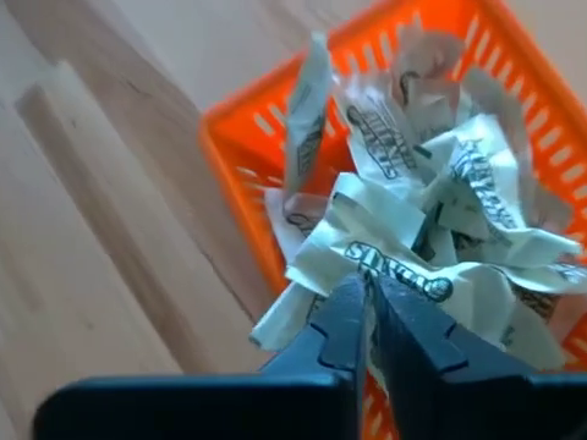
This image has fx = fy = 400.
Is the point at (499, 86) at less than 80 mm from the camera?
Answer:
no
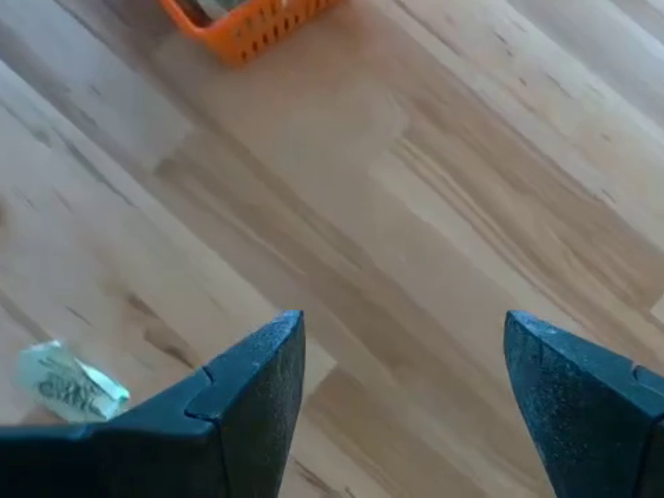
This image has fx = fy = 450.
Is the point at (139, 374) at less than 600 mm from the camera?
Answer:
yes
